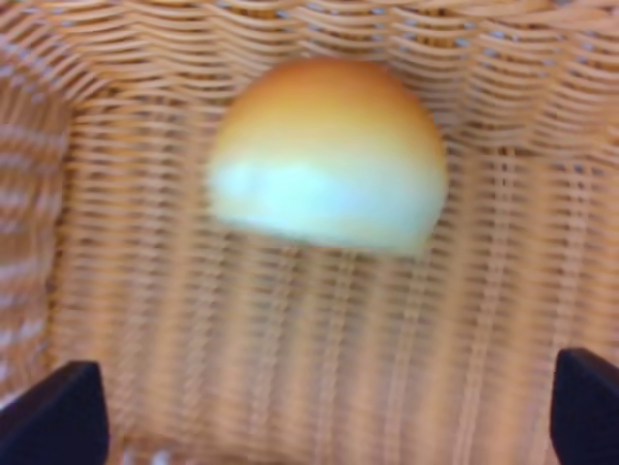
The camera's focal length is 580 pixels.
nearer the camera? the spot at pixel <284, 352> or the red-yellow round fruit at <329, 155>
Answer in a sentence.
The spot at pixel <284, 352> and the red-yellow round fruit at <329, 155> differ in depth, and the closer of them is the red-yellow round fruit at <329, 155>.
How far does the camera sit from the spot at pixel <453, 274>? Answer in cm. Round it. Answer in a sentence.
The depth at the spot at pixel <453, 274> is 22 cm.
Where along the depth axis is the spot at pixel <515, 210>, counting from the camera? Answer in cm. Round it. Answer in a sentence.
The range from the camera to the spot at pixel <515, 210> is 22 cm.
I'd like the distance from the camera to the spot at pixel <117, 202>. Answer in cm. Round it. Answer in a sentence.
The photo places the spot at pixel <117, 202> at a depth of 22 cm.
